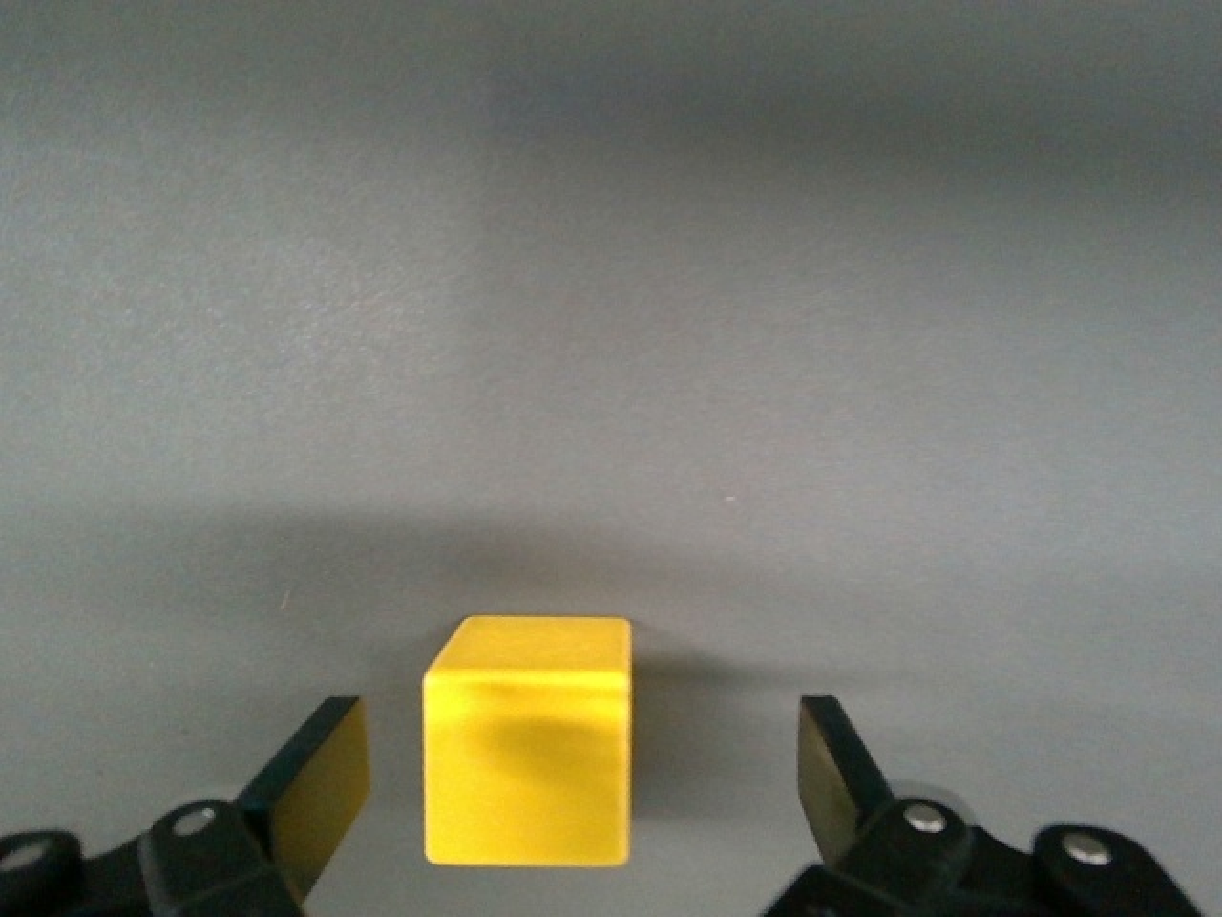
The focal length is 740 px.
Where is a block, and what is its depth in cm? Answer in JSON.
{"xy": [529, 742], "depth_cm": 17.5}
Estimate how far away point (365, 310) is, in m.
0.223
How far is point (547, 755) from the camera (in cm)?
17.5
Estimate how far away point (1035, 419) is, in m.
0.221
